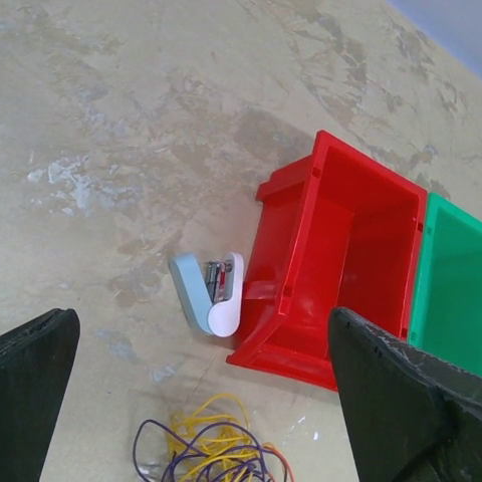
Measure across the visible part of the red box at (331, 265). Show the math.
Actual size ≈ 18.5 cm
Endpoints: (310, 383), (352, 149)
Size in the image = sqrt((352 - 310)^2 + (383 - 149)^2) = 238 px
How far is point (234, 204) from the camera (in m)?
0.37
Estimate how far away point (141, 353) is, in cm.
31.8
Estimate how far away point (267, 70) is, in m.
0.40
